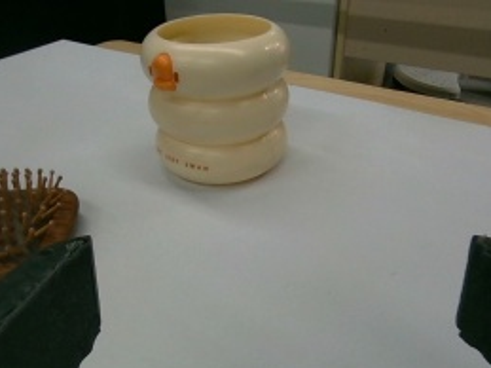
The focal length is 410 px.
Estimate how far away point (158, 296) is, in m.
0.226
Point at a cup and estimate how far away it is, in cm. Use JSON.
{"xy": [217, 93], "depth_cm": 26.0}
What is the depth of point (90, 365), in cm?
19.5
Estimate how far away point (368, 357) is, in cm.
19.2
